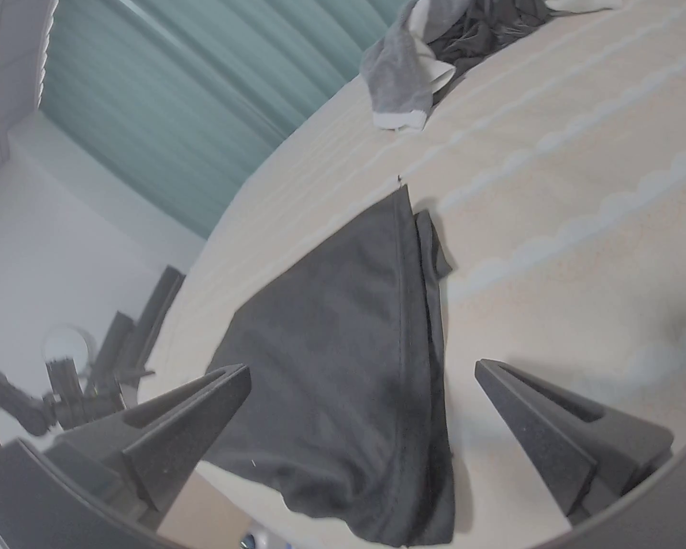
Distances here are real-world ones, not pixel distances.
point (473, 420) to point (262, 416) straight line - 16.3 centimeters
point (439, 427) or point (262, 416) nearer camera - point (439, 427)
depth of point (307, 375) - 17.8 centimeters
